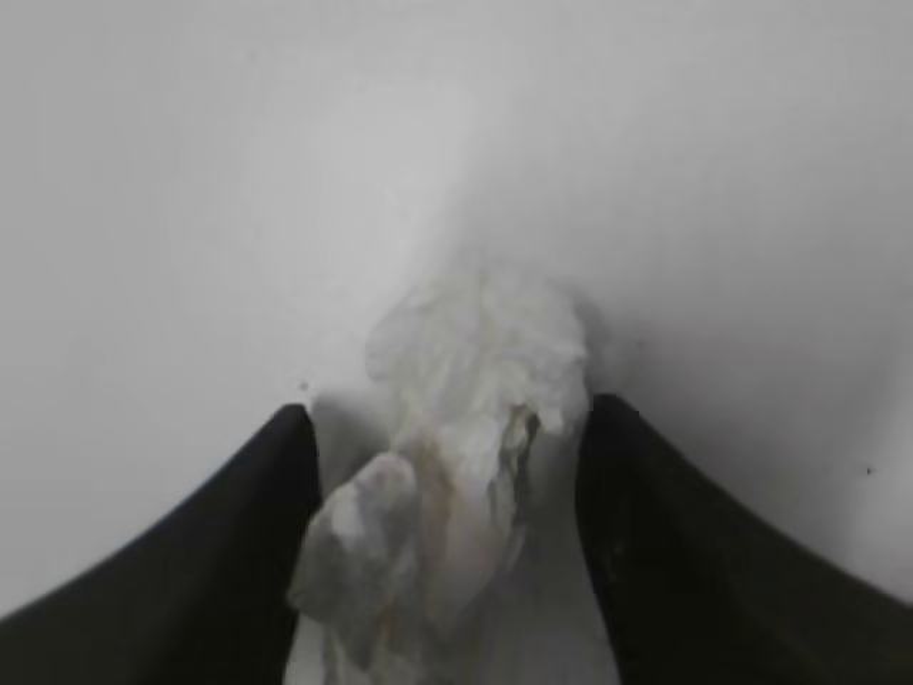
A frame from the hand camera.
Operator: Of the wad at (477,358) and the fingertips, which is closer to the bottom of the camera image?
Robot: the fingertips
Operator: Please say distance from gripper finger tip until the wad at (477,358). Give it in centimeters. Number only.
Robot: 2.3
